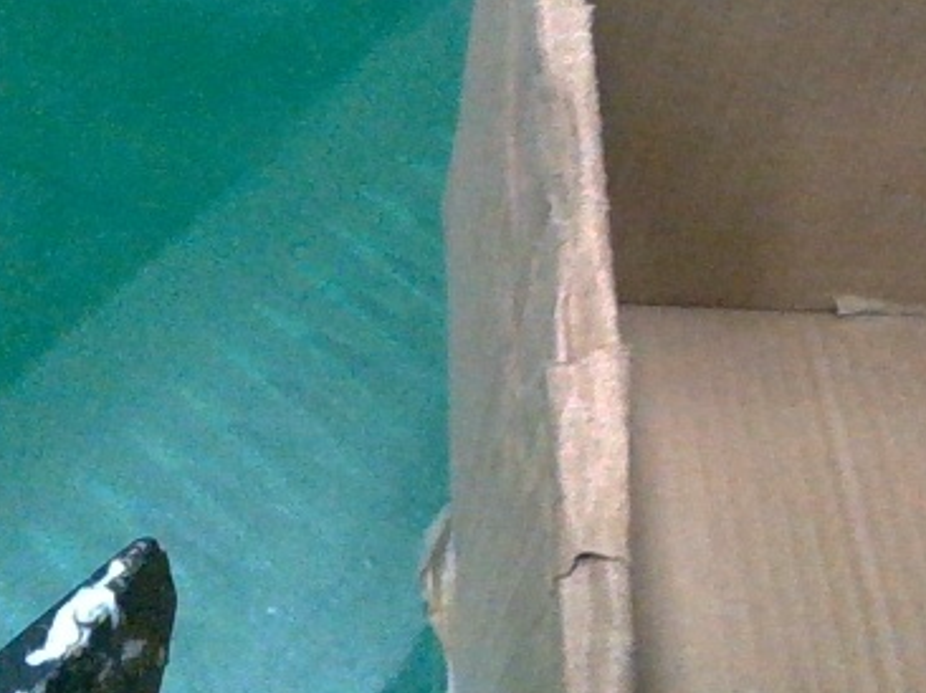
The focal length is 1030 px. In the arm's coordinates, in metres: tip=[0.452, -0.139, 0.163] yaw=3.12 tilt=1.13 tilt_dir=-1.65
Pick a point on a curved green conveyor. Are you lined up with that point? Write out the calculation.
Curved green conveyor: pixel (77, 1)
Spot straight below the gripper: (605, 569)
Offset right in the picture ≈ -0.164 m
Offset up in the picture ≈ 0.316 m
Picture right, in the arm's axes = (cos(yaw), sin(yaw)) = (cos(3.12), sin(3.12)) = (-1.000, 0.022)
Picture up, in the arm's axes = (-sin(yaw), cos(yaw)) = (-0.022, -1.000)
Move = offset right × picture right + offset up × picture up = -0.164 × (-1.000, 0.022) + 0.316 × (-0.022, -1.000) = (0.157, -0.320) m
Goal = tip + move = (0.452, -0.139) + (0.157, -0.320) = (0.609, -0.459) m
Length of the move = √(0.157² + (-0.320)²) = 0.356 m
Lined up (within 0.02 m)? 0.356 ≥ 0.02, so no
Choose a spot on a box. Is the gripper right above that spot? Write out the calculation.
Box: pixel (876, 196)
Spot straight below the gripper: (605, 569)
Offset right in the picture ≈ 0.115 m
Offset up in the picture ≈ 0.168 m
Picture right, in the arm's axes = (cos(yaw), sin(yaw)) = (cos(3.12), sin(3.12)) = (-1.000, 0.022)
Picture up, in the arm's axes = (-sin(yaw), cos(yaw)) = (-0.022, -1.000)
Move = offset right × picture right + offset up × picture up = 0.115 × (-1.000, 0.022) + 0.168 × (-0.022, -1.000) = (-0.119, -0.165) m
Goal = tip + move = (0.452, -0.139) + (-0.119, -0.165) = (0.333, -0.304) m
Length of the move = √((-0.119)² + (-0.165)²) = 0.203 m
Lined up (within 0.02 m)? 0.203 ≥ 0.02, so no
